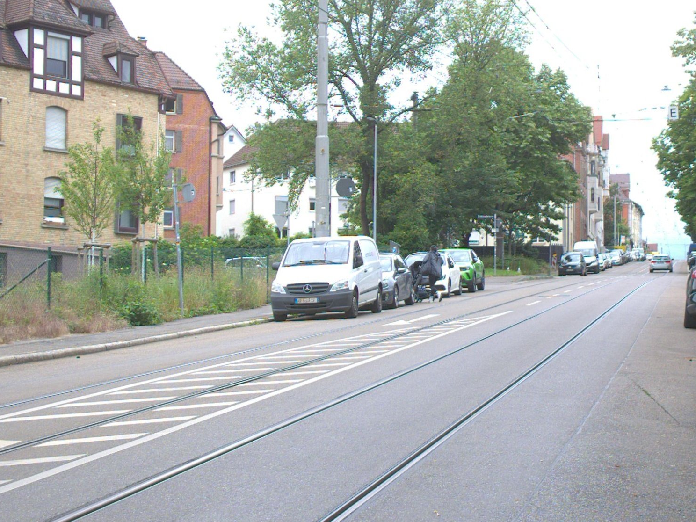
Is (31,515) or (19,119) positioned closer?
(31,515)

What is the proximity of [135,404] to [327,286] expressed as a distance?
19978mm

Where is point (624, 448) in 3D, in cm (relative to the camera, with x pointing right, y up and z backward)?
(209, -141, -1213)

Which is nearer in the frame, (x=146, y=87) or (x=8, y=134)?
(x=8, y=134)

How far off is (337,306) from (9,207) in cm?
3247

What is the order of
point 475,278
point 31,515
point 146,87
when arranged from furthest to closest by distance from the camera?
point 146,87
point 475,278
point 31,515

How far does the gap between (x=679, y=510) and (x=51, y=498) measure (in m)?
3.77

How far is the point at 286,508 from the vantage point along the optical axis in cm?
924

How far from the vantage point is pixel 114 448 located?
39.5 feet

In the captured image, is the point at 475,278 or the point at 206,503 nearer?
the point at 206,503

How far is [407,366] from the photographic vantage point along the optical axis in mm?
20069

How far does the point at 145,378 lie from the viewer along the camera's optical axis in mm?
18586

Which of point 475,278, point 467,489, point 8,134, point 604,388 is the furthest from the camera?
point 8,134

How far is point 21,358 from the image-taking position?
22357 mm

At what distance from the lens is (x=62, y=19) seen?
66.7 m

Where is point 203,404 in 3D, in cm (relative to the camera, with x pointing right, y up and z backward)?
(-140, -138, -1553)

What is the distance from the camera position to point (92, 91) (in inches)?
2674

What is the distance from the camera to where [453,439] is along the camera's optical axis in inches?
492

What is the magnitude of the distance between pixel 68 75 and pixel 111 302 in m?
38.0

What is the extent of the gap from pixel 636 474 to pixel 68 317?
60.6ft

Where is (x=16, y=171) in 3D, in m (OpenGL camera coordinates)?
(-13.38, 3.57, -64.79)

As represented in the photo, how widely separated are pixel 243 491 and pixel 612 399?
720 cm

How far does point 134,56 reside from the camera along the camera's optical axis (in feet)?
230
